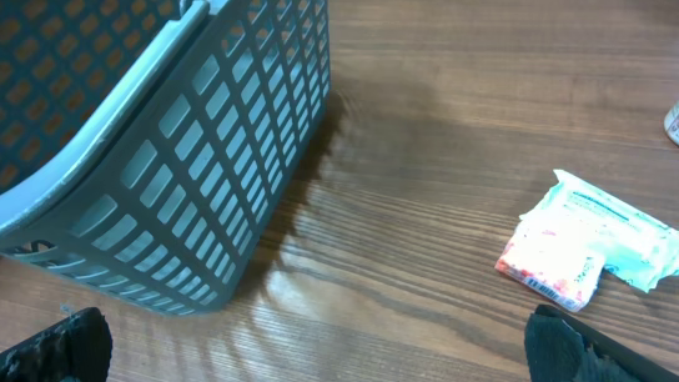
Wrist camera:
**Question:** What's the approach distance from the fingertips to the basket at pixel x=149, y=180?
[1] 8.1 inches
[2] 5.4 inches
[3] 2.3 inches
[4] 3.5 inches
**Answer:** 2

**Question:** Estimate the left/right move needed to align the gripper with the basket.
[1] right 3.8 inches
[2] left 3.8 inches
**Answer:** 2

